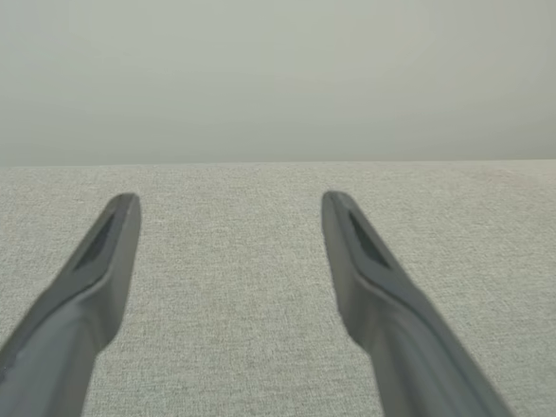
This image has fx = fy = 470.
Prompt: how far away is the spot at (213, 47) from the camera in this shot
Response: roughly 639 millimeters

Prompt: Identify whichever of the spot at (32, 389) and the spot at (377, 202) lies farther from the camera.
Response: the spot at (377, 202)

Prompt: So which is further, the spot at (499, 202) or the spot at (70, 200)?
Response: the spot at (499, 202)

